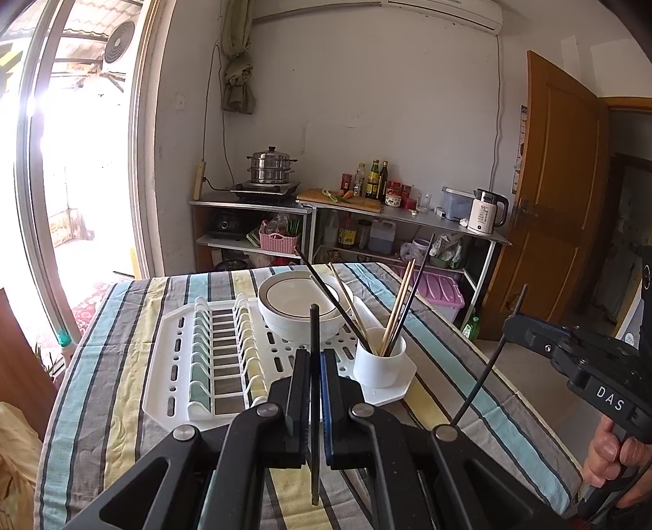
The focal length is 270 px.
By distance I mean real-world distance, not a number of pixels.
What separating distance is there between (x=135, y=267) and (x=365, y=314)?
4.704ft

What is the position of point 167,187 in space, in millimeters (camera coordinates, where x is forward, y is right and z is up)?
(1201, -826, 423)

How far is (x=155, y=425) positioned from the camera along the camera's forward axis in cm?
24.2

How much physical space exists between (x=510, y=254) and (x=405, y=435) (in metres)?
1.689

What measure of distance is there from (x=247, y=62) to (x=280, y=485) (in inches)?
81.72

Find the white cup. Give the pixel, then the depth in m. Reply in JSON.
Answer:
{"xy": [379, 362], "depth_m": 0.327}

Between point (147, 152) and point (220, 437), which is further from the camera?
point (147, 152)

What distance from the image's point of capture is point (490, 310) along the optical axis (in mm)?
1507

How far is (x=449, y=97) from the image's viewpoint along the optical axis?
138.2cm

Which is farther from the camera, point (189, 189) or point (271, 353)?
point (189, 189)

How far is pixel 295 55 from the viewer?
56.24 inches

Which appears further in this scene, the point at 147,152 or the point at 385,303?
the point at 147,152

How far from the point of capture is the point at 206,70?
3.796ft

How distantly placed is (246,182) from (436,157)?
3.944 feet

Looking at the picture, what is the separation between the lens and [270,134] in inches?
65.73

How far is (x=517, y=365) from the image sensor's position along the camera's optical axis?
1.385 m

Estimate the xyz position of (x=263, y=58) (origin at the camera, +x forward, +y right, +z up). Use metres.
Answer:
(1.436, -0.416, 1.460)

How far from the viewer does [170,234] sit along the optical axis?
1313 millimetres

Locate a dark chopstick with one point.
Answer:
(314, 375)
